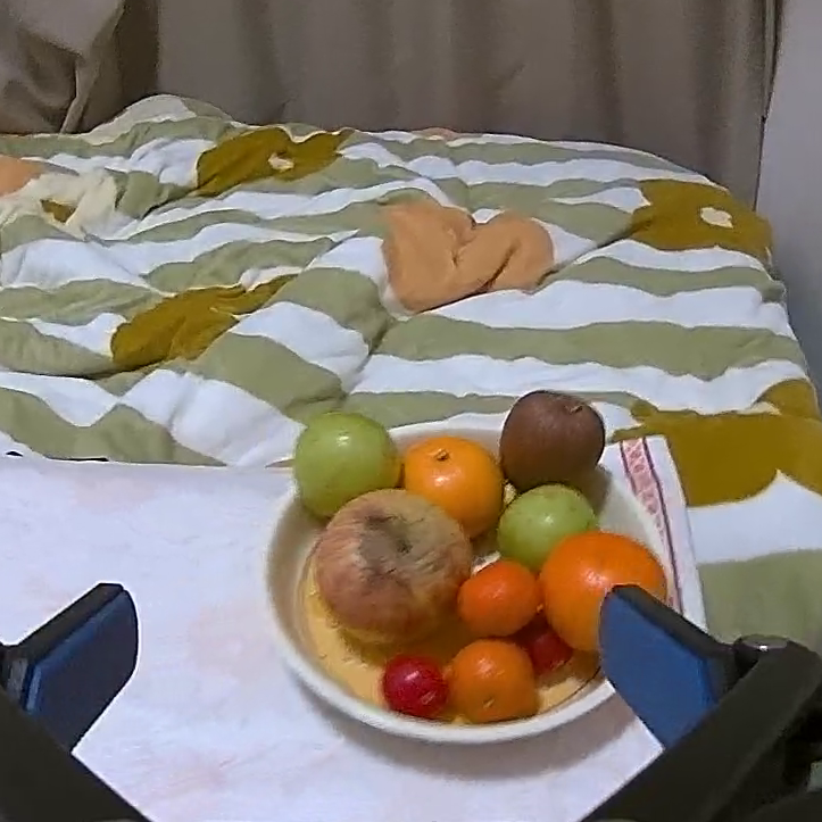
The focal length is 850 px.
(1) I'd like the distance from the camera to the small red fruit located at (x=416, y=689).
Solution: 350 mm
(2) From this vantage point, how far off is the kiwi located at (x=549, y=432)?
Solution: 418 mm
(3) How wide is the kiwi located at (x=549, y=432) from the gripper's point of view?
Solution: 55 mm
